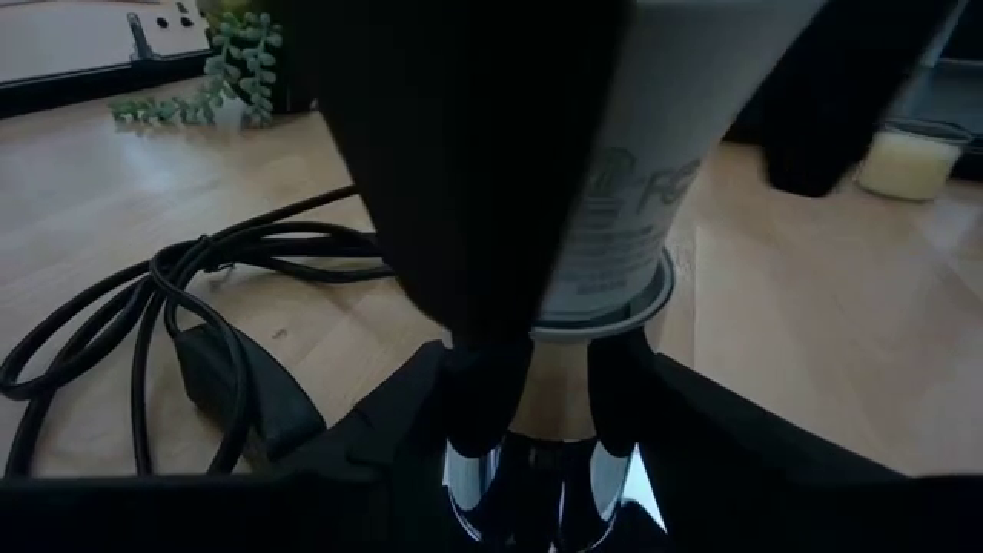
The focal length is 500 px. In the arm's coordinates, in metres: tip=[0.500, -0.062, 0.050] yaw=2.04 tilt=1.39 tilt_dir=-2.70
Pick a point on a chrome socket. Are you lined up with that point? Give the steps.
Chrome socket: pixel (541, 450)
Spot straight below the gripper: (511, 506)
Gap right in the picture ≈ -0.002 m
Gap up in the picture ≈ -0.021 m (measured parallel to the ground, though from here the point appears above the landing spot)
Picture right, in the arm's axes = (cos(yaw), sin(yaw)) = (cos(2.04), sin(2.04)) = (-0.452, 0.892)
Picture up, in the arm's axes = (-sin(yaw), cos(yaw)) = (-0.892, -0.452)
Move = gap right × picture right + gap up × picture up = -0.002 × (-0.452, 0.892) + (-0.021) × (-0.892, -0.452) = (0.020, 0.008) m
Target = tip + move = (0.500, -0.062) + (0.020, 0.008) = (0.520, -0.054) m
Distance to move = √(0.020² + 0.008²) = 0.022 m
Lined up (within 0.02 m)? 0.022 ≥ 0.02, so no
